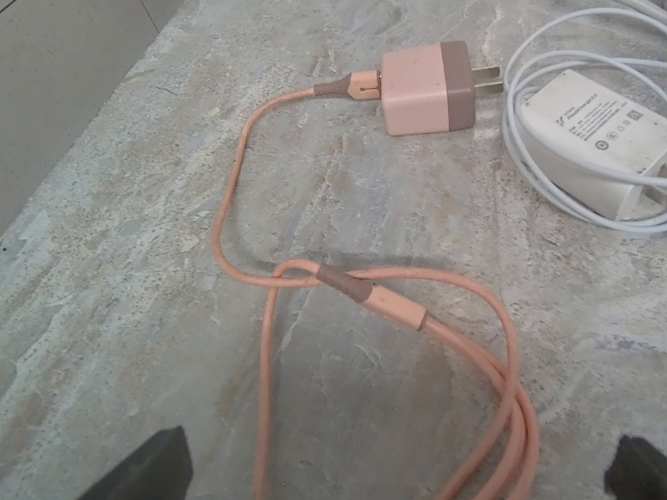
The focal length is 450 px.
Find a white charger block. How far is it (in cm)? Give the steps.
Pixel: (605, 128)
Edges: (529, 97), (649, 175)
Size in the image = sqrt((649 - 529)**2 + (175 - 97)**2) = 143 px
True size ~ 6.0 cm
Distance = focal length * true size / size in the image = 450 * 6.0 / 143 = 18.9 cm
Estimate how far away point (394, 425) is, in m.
0.156
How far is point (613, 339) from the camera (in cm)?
16.5
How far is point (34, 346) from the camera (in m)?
0.190
